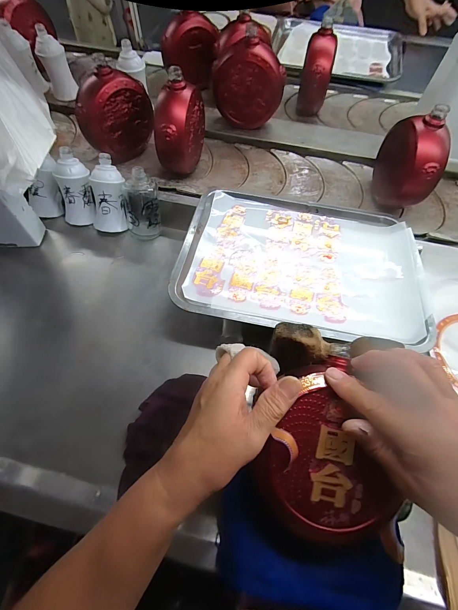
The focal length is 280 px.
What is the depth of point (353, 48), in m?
0.765
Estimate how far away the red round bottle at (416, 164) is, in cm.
48.3
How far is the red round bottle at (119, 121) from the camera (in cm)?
51.8
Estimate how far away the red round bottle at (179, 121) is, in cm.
50.5
